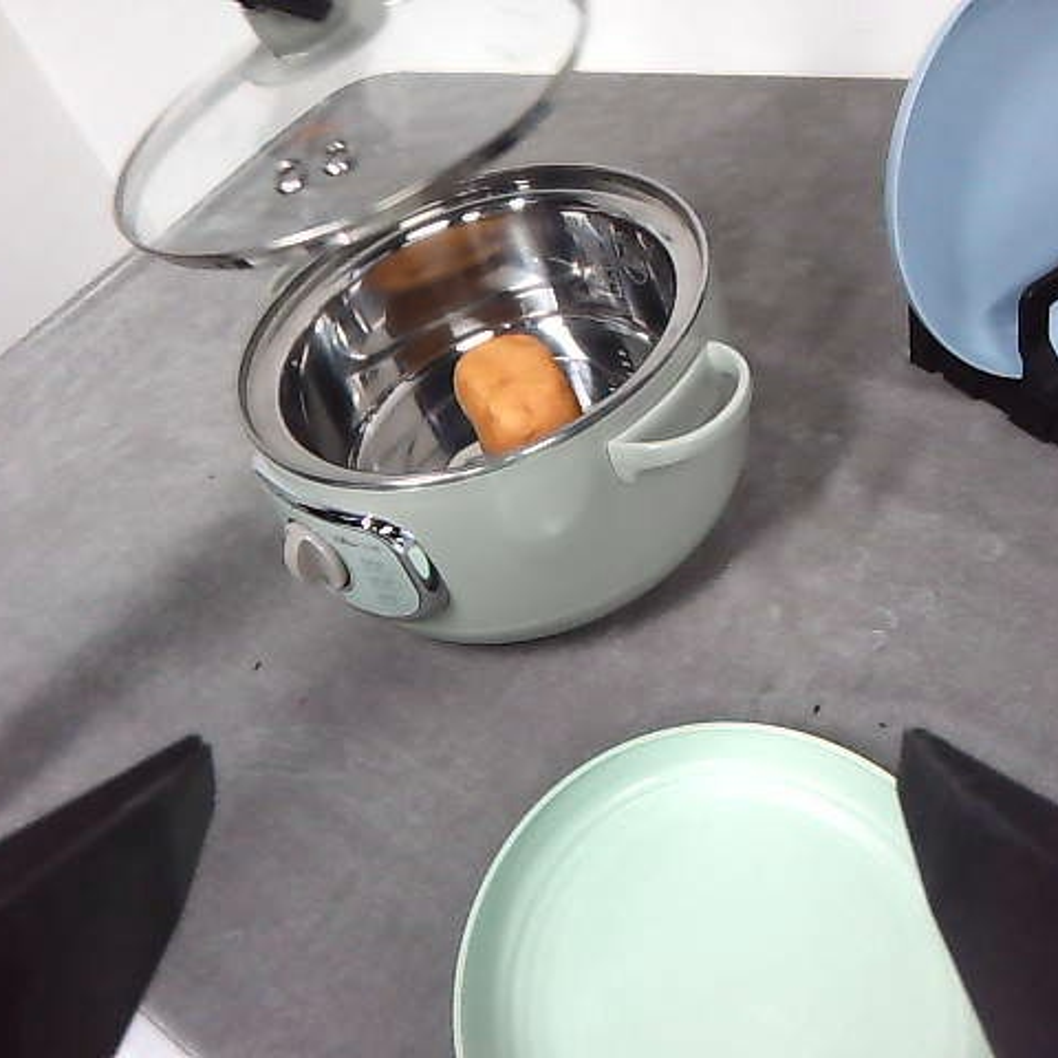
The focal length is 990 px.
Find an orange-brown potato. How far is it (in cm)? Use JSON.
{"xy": [510, 395], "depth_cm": 48.7}
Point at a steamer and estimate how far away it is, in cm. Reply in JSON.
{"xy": [494, 463], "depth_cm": 40.3}
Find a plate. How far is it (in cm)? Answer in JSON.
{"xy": [715, 902], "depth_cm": 39.2}
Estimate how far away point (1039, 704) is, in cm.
41.9
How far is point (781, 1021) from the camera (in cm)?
35.9
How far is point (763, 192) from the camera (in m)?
0.717
